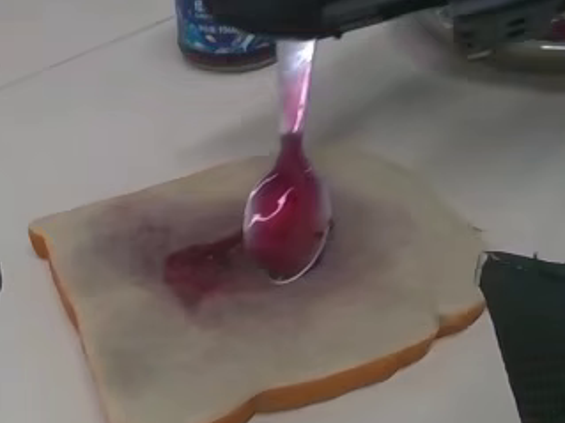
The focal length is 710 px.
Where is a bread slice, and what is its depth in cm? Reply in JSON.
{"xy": [264, 308], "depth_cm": 20.8}
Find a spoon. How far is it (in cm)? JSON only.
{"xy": [289, 200], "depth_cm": 20.4}
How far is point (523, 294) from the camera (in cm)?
9.2
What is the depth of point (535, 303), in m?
0.088
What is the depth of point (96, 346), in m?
0.200
